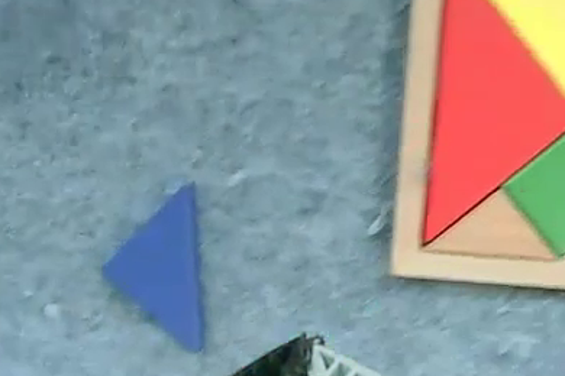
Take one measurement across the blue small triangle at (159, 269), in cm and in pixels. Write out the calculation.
True size ≈ 3.5 cm
Endpoints: (103, 274), (198, 267)
Apparent size = √((198 - 103)² + (274 - 267)²) = 95 px
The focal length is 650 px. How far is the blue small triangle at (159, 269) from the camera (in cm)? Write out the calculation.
Distance from the camera = focal length · true size / apparent size = 650 · 3.5 / 95 = 23.9 cm
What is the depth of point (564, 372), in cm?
25.1
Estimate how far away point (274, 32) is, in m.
0.218
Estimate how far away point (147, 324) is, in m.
0.246
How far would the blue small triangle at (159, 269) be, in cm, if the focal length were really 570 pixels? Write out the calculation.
Distance from the camera = focal length · true size / apparent size = 570 · 3.5 / 95 = 21.0 cm
